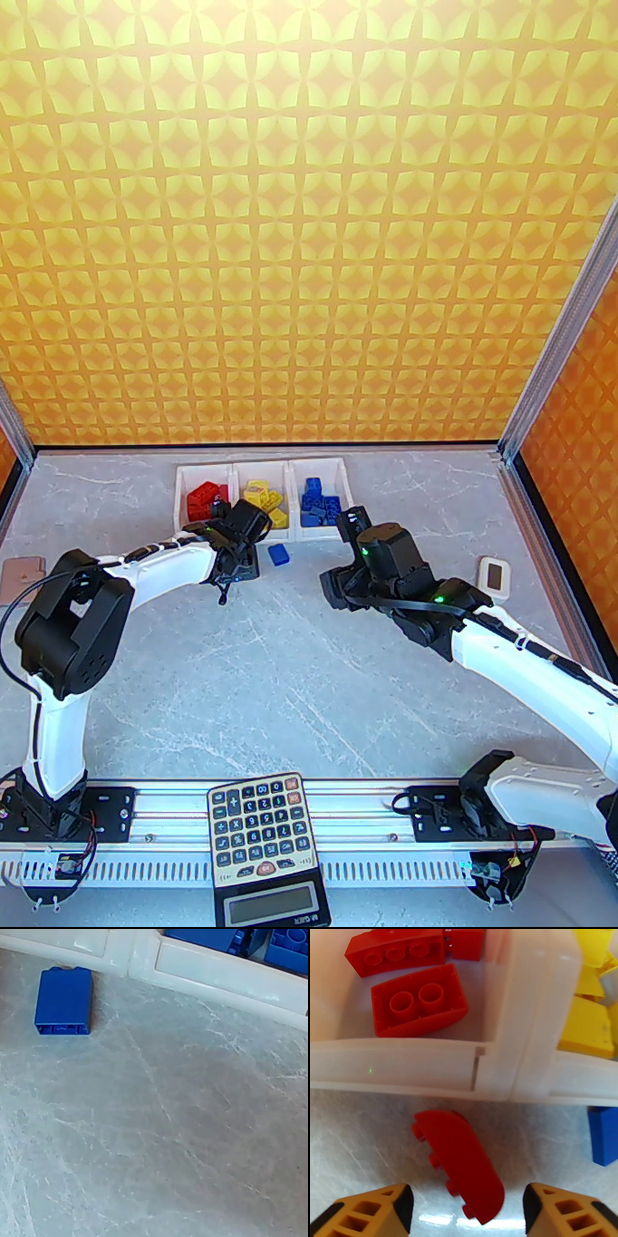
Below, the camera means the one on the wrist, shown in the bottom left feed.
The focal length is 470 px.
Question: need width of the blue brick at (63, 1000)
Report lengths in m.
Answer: 0.034 metres wide.

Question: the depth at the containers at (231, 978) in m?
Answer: Close to 0.251 metres.

